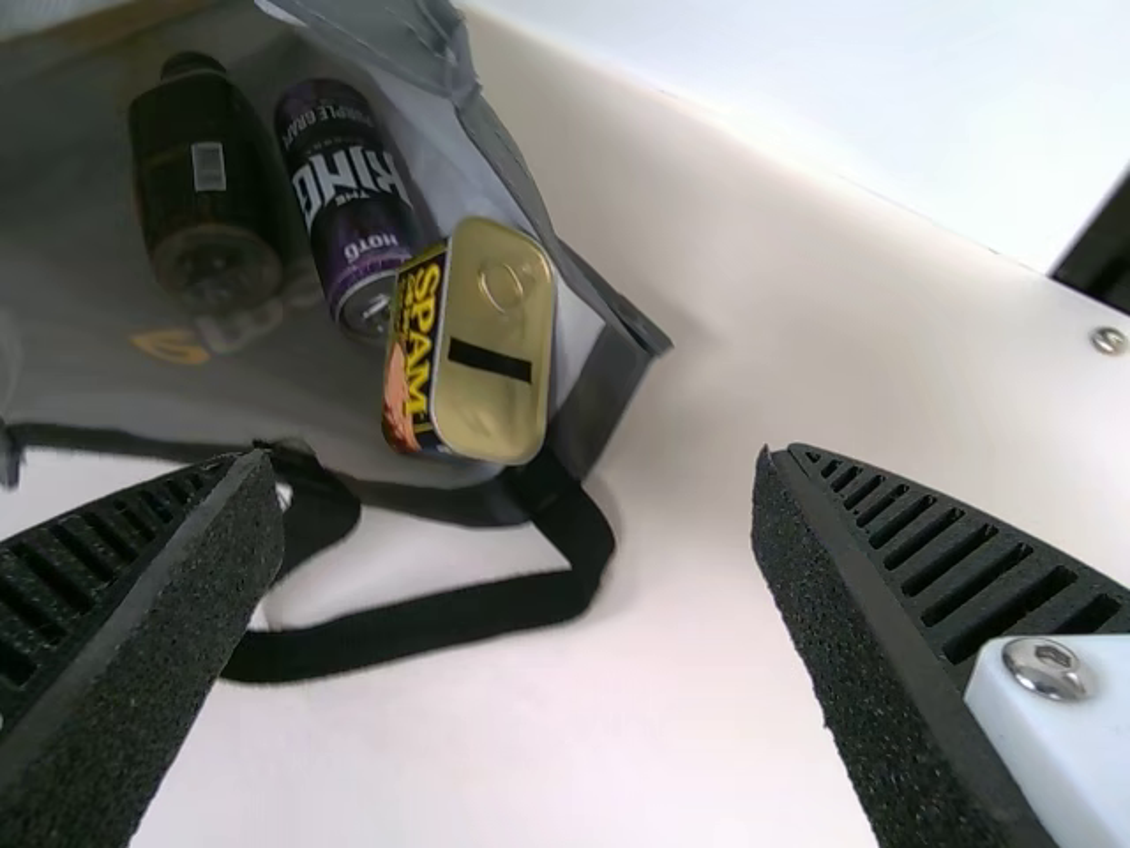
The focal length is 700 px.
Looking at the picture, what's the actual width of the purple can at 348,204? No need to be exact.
5cm.
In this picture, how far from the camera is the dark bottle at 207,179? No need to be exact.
35cm.
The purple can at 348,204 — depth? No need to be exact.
33cm.
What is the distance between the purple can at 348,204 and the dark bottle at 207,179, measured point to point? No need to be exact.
8cm.
